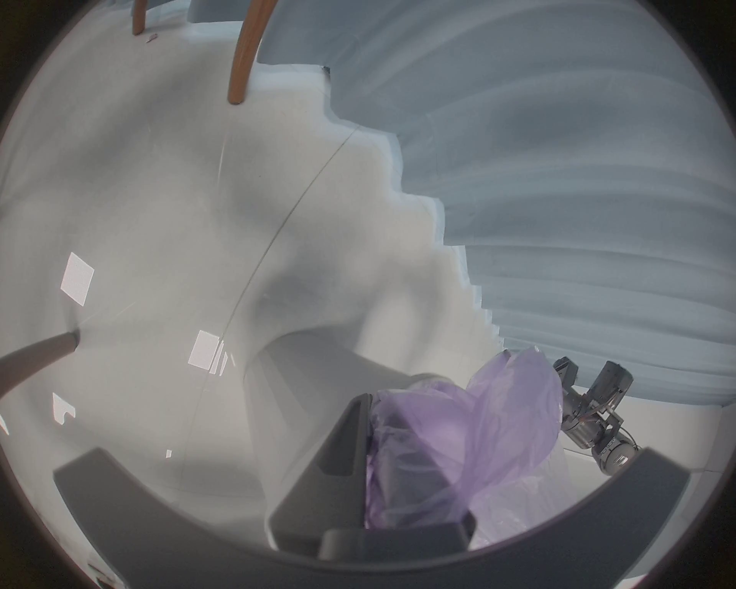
The z-distance from the camera to the spot at pixel (234, 439) is 0.250 m.
The distance from the camera to the spot at pixel (286, 128) is 0.251 m.
Of the spot at pixel (432, 248) and the spot at pixel (327, 328), the more remote from the camera is the spot at pixel (432, 248).
As far as I can tell, the spot at pixel (361, 219) is 0.372 m from the camera.
Measured from the camera, the spot at pixel (305, 126) is 0.269 m away.
